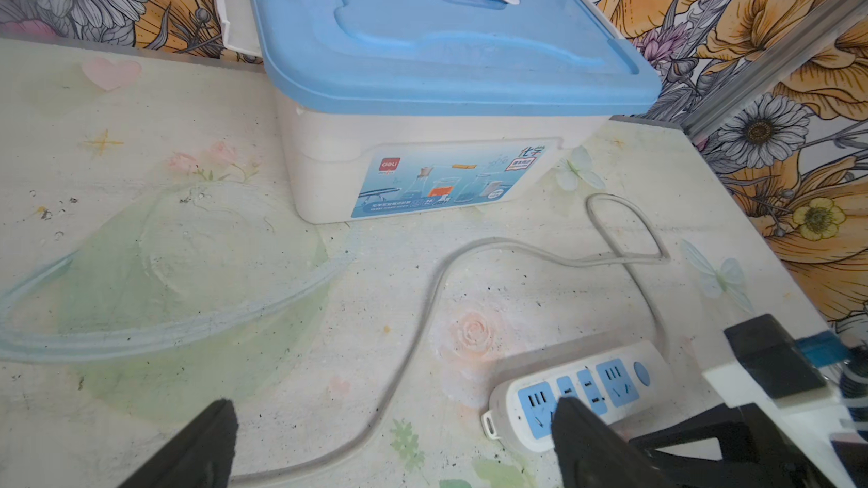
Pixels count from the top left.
Question: fingertips—the white power strip at (621, 381) distance? Report lengths in mm. No need to be exact.
Answer: 312

